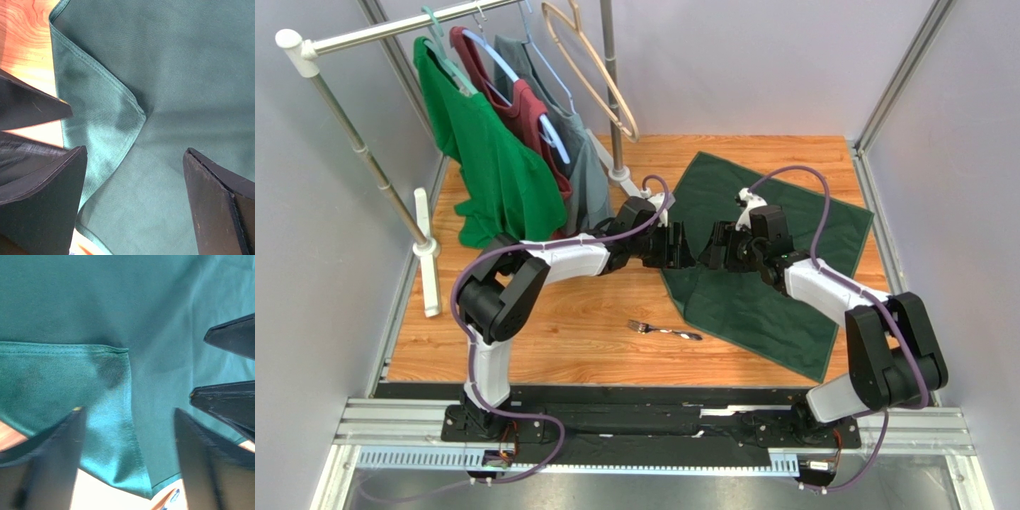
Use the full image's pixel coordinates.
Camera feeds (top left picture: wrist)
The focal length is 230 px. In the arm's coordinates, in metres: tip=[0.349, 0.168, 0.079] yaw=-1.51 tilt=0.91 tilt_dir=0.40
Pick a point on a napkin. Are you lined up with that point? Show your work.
Napkin: at (240, 80)
Going straight down, the gripper lands at: (162, 142)
Gap right in the picture: about 0.065 m
Gap up in the picture: about 0.051 m
Picture right, in the arm's axes = (cos(yaw), sin(yaw)) = (cos(-1.51), sin(-1.51)) = (0.061, -0.998)
Picture up, in the arm's axes = (-sin(yaw), cos(yaw)) = (0.998, 0.061)
Move = gap right * picture right + gap up * picture up = 0.065 * (0.061, -0.998) + 0.051 * (0.998, 0.061) = (0.055, -0.062) m
New position = tip + move = (0.349, 0.168) + (0.055, -0.062) = (0.404, 0.106) m
Distance to move = sqrt(0.055^2 + (-0.062)^2) = 0.083 m
Lined up (within 0.02 m)? 0.083 >= 0.02, so no
